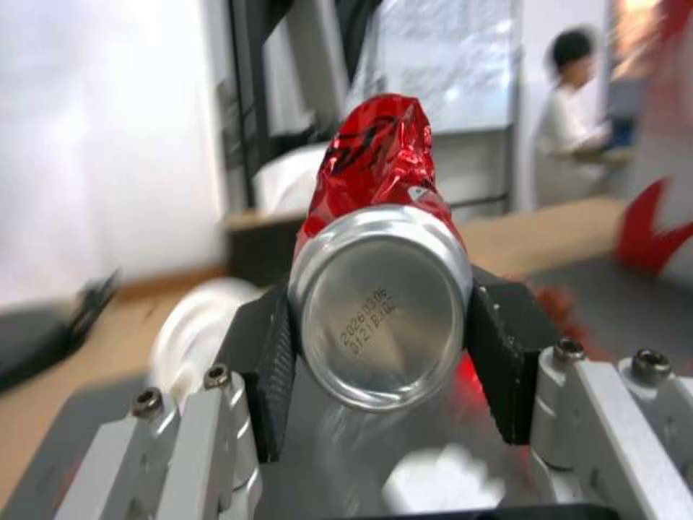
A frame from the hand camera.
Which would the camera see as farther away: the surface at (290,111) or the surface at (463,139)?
The surface at (463,139)
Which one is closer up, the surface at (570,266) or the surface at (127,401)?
The surface at (127,401)
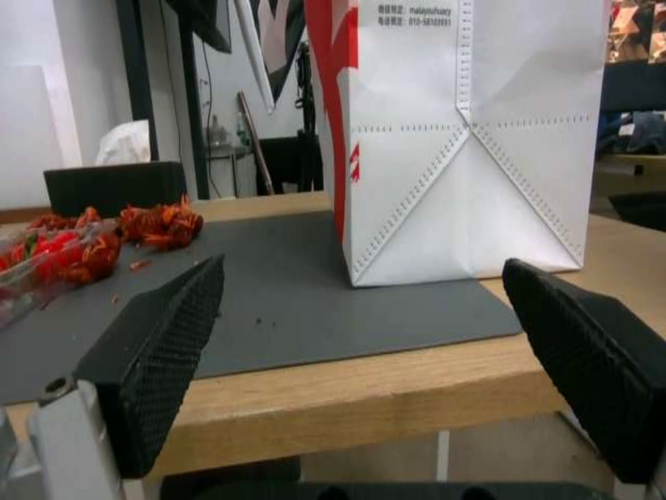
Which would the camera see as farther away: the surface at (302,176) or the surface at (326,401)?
The surface at (302,176)
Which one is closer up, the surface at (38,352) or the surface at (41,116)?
The surface at (38,352)
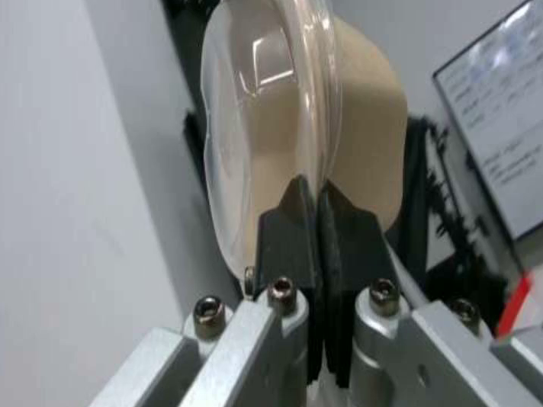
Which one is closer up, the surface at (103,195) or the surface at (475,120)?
The surface at (103,195)
